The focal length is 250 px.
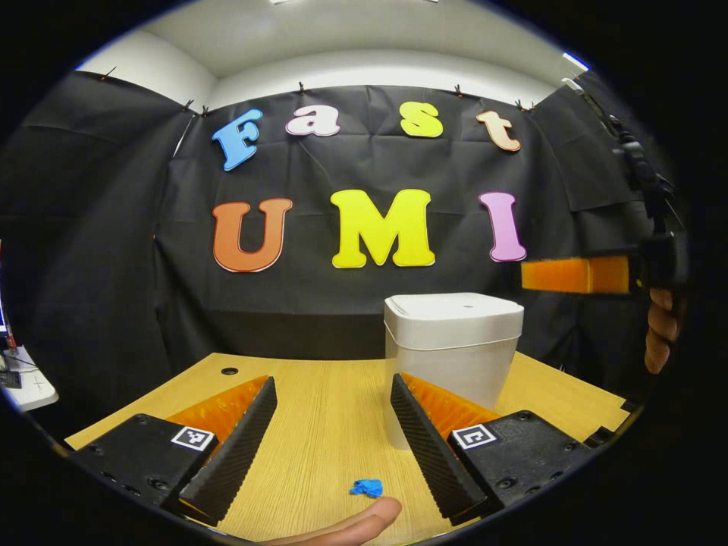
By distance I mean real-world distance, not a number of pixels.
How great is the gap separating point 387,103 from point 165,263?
1.115 meters

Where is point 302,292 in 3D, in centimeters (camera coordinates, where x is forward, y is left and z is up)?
(72.5, 18.9, -6.7)

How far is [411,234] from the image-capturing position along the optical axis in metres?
0.762

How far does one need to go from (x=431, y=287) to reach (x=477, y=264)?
0.188 metres

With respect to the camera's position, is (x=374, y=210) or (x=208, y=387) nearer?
(x=208, y=387)

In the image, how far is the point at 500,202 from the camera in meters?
0.754

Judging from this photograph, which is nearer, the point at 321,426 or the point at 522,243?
the point at 321,426

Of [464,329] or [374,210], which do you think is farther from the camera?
[374,210]

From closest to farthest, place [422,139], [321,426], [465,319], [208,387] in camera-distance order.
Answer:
[465,319] → [321,426] → [208,387] → [422,139]

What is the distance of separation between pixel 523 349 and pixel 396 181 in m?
0.858

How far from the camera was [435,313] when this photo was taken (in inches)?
10.97

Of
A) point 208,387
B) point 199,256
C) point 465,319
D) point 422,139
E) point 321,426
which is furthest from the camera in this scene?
point 422,139

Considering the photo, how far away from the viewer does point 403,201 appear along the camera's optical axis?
2.506 ft

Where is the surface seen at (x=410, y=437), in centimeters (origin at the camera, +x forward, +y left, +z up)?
(9.6, -2.7, -9.5)

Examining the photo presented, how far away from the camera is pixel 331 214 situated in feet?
2.448

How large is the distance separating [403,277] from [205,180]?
801 mm

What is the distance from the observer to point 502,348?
259mm

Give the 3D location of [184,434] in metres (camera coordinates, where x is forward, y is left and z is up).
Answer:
(0.052, 0.065, -0.070)

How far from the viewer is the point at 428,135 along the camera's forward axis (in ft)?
2.603

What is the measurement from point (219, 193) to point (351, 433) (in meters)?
0.878

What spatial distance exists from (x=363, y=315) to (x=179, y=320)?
0.641 meters

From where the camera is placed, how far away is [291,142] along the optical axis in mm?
737

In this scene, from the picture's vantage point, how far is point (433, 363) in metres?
0.260
